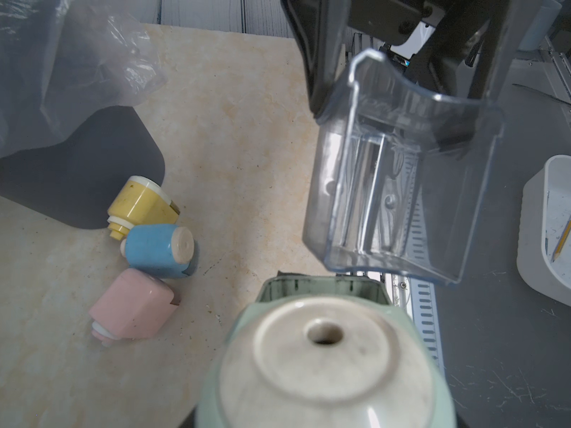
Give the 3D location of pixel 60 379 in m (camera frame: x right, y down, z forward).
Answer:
(-0.289, 0.202, 0.339)

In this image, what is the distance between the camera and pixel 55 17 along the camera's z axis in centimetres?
21.8

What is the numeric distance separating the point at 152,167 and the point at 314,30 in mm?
406

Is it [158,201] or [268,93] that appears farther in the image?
[268,93]

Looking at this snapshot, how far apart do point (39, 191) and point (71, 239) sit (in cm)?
14.0

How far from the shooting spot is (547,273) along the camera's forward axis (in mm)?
300

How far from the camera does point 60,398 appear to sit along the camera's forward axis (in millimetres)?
330

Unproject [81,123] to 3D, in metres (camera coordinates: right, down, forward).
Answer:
(-0.217, -0.090, 0.294)

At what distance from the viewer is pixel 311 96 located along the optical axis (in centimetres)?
9.1

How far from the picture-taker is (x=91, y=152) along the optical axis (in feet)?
1.051

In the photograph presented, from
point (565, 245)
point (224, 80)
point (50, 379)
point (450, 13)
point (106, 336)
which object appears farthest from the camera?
point (224, 80)

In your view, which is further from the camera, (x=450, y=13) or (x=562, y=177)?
(x=562, y=177)

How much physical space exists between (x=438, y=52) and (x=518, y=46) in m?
0.043

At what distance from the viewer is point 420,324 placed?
0.334 metres

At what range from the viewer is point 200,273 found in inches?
15.26

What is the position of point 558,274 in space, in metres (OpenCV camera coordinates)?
(0.461, 0.094, 0.347)

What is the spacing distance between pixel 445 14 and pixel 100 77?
0.312 metres

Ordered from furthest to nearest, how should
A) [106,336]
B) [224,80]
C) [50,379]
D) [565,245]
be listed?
[224,80]
[565,245]
[50,379]
[106,336]

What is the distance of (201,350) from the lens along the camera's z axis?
341 mm

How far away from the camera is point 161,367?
1.102 ft

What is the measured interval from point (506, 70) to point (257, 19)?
70.7 cm

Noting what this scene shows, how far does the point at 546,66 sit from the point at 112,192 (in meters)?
1.004

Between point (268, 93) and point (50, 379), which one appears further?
point (268, 93)
